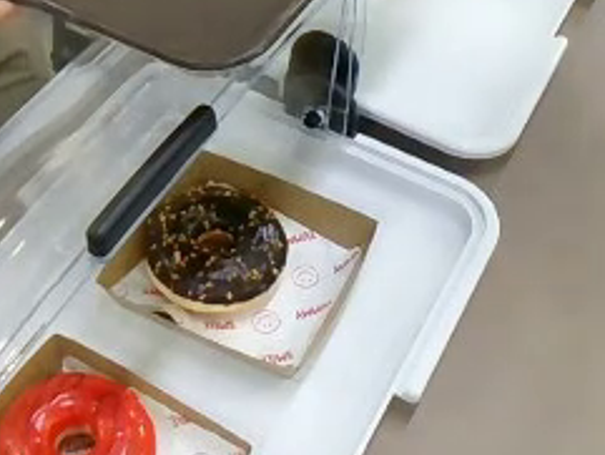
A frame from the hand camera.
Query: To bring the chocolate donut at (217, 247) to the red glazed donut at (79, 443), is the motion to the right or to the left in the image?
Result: left
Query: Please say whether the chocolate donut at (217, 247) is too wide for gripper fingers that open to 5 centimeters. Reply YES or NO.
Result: YES.
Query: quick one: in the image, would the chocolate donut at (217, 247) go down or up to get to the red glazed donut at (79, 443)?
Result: down
